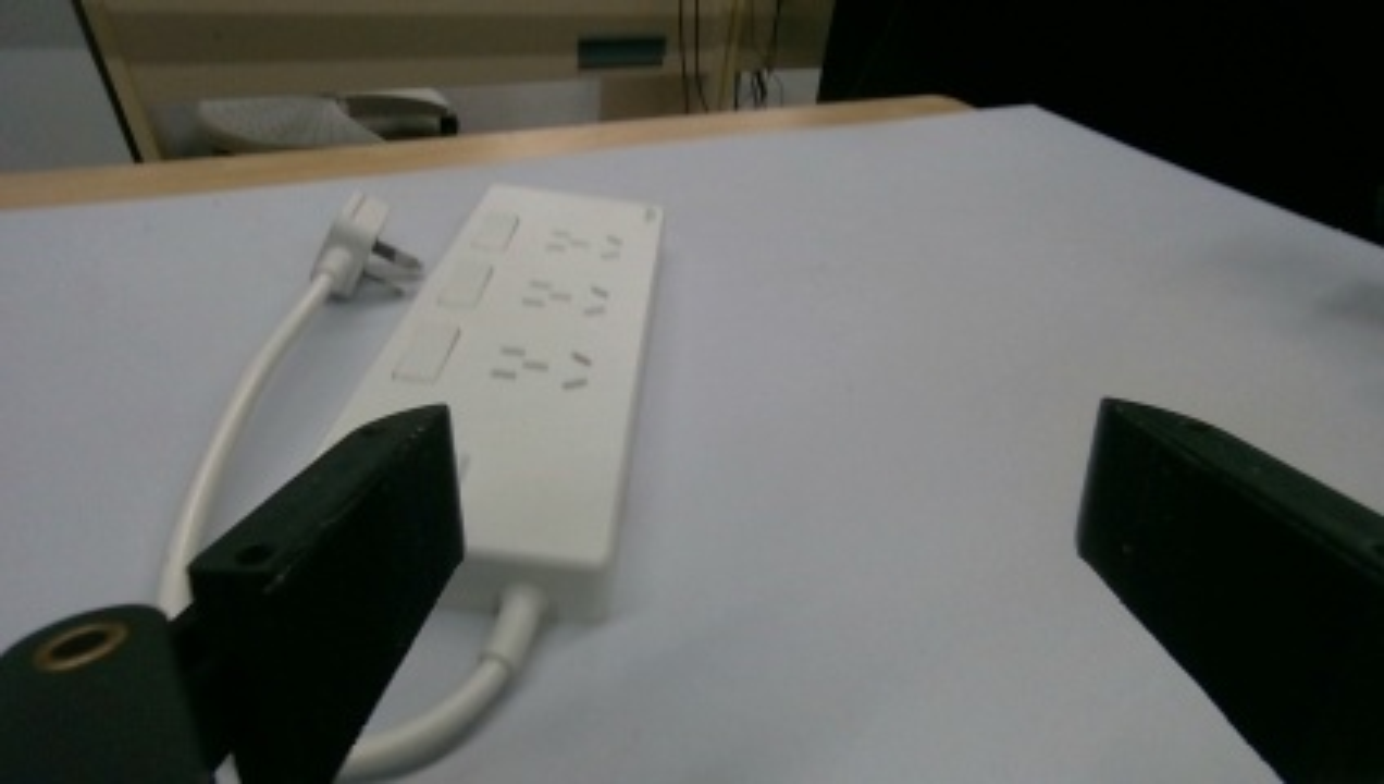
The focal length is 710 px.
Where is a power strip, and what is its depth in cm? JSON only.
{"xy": [517, 344], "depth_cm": 24.6}
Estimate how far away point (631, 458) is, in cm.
24.4
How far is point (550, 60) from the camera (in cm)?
147.6
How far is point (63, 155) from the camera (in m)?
1.11
